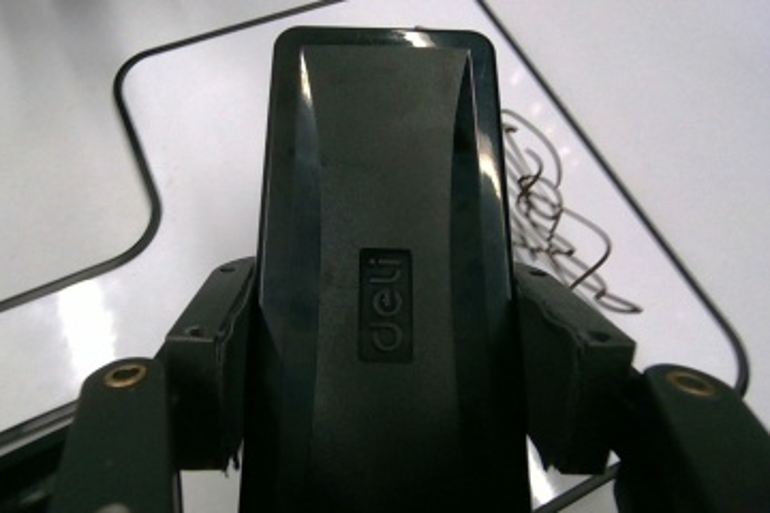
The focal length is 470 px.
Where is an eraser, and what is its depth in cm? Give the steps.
Position in the image: (379, 266)
Opposite edges: (259, 270), (510, 270)
Size in the image = 510 - 259 = 251 px
True size: about 4.2 cm
Distance from the camera = focal length * true size / size in the image = 470 * 4.2 / 251 = 7.9 cm
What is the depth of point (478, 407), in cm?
7.2
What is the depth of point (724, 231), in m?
0.175
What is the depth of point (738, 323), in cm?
16.2
